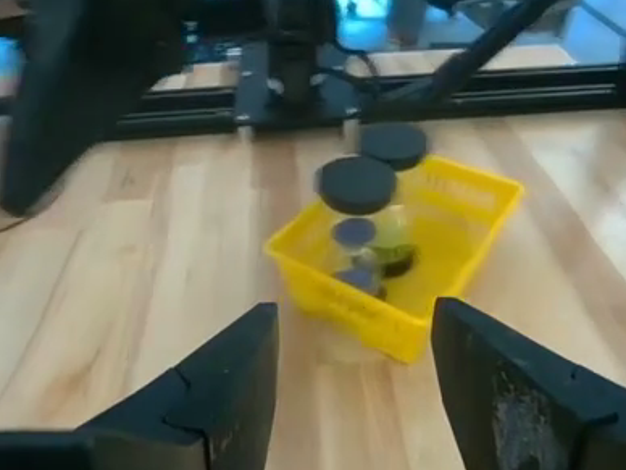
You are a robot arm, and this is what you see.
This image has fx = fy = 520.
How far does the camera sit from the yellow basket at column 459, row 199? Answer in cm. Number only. 38.6
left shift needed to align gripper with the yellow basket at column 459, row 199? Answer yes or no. No
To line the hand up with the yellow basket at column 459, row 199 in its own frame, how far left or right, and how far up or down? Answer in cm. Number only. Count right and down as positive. (9.7, 5.6)
